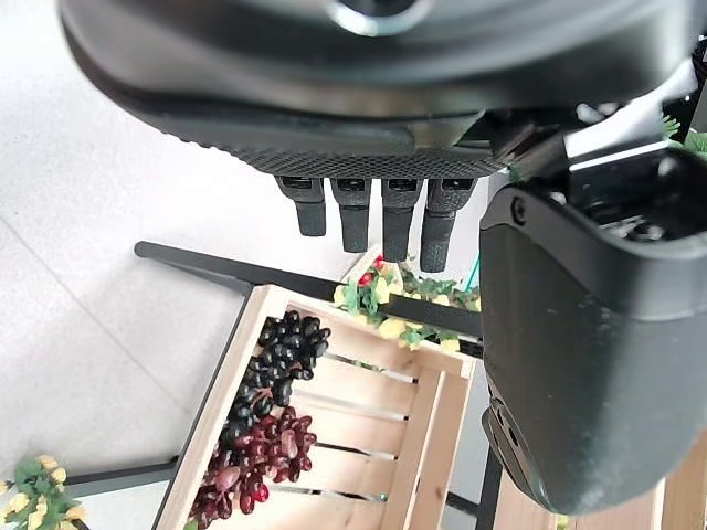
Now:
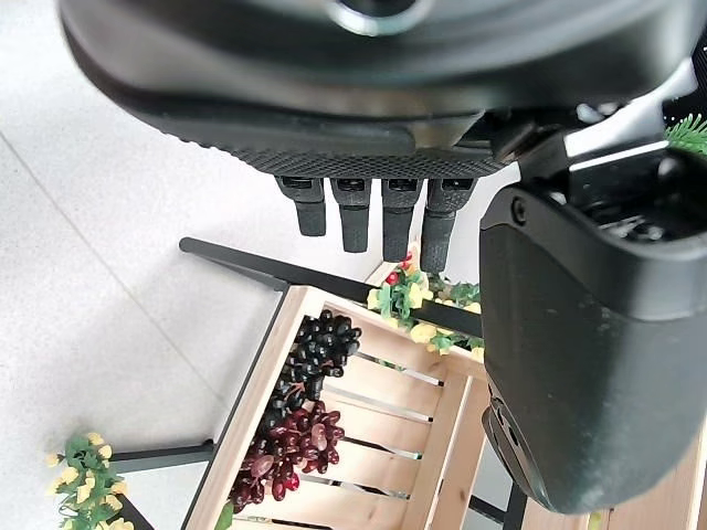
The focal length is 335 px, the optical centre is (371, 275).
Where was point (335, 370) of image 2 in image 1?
[304, 373]
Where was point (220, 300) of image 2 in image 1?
[182, 308]
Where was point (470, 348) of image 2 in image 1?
[438, 341]
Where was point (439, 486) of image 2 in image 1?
[416, 485]
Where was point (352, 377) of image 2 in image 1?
[324, 379]
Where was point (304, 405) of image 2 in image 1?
[272, 412]
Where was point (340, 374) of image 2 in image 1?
[310, 377]
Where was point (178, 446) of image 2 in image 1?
[142, 465]
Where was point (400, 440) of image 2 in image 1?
[375, 441]
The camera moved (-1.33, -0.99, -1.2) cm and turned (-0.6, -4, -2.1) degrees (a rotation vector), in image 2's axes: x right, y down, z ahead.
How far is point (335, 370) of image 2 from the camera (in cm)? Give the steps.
In image 1: (304, 373)
Lens distortion: small
With the camera's turn undone = (304, 373) rotated by (0.6, 4, 2.1) degrees = (325, 366)
Shift in x = 325 - 335 = -10 px
Pixels from centre = 325 - 371 = -46 px
Depth = (focal length * move right - pixels from centre * move ahead) / shift = (335 * (-1.33) - (-46) * (-1.2)) / (-10) = (-445.55 - 55.2) / (-10) = -500.75 / (-10) = 50.1 cm
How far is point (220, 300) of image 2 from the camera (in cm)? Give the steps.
In image 1: (182, 308)
Lens distortion: small
With the camera's turn undone = (182, 308) rotated by (0.6, 4, 2.1) degrees = (211, 297)
Shift in x = 211 - 220 = -9 px, too small to triangulate
Estimated depth: about 77.4 cm
